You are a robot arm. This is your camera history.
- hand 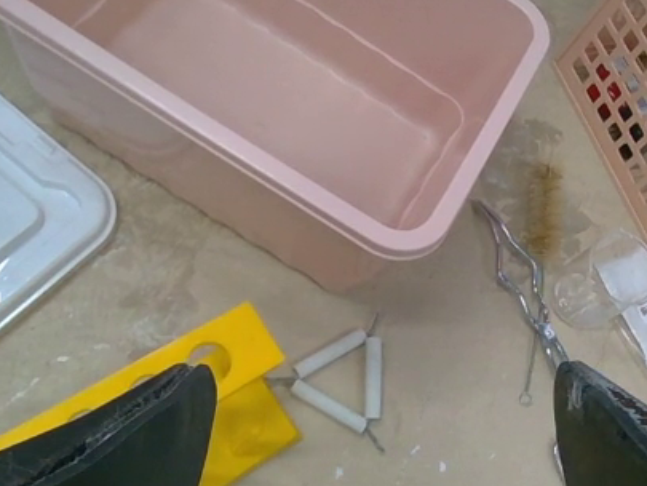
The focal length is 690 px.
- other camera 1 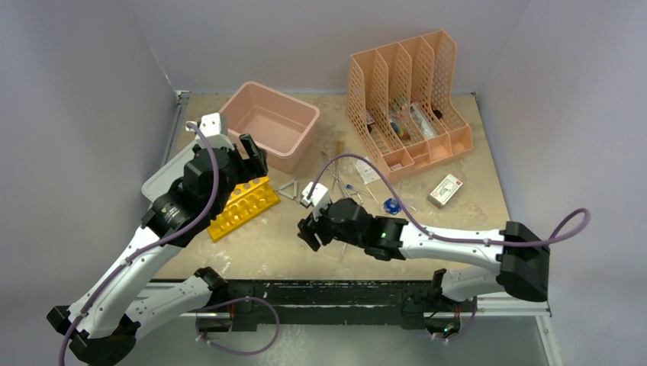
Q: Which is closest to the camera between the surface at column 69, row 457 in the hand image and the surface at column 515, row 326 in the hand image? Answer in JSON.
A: {"value": "surface at column 69, row 457 in the hand image"}
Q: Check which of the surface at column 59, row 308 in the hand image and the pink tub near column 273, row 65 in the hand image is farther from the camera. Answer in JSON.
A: {"value": "pink tub near column 273, row 65 in the hand image"}
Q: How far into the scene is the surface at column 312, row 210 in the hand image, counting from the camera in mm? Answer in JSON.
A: {"value_mm": 351}
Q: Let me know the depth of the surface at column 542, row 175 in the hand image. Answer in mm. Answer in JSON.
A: {"value_mm": 566}
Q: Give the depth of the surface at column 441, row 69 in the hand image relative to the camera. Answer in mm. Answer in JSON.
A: {"value_mm": 508}
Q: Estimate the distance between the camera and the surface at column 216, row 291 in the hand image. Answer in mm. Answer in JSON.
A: {"value_mm": 471}
